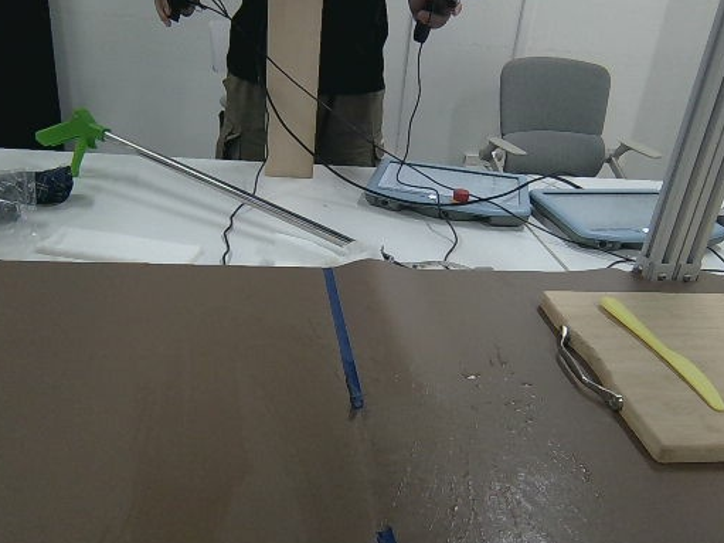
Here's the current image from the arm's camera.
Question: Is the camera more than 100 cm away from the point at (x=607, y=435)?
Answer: No

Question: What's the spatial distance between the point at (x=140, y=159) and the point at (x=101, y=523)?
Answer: 102.8 cm

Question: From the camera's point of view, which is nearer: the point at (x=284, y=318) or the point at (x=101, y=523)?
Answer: The point at (x=101, y=523)

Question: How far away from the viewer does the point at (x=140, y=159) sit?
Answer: 130.4 cm

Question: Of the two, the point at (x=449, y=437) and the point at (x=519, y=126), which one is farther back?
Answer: The point at (x=519, y=126)

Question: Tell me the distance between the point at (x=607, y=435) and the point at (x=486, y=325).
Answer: 16.7 cm

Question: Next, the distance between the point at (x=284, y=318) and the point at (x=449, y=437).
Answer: 20.5 cm

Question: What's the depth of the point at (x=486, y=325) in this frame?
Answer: 63.4 cm

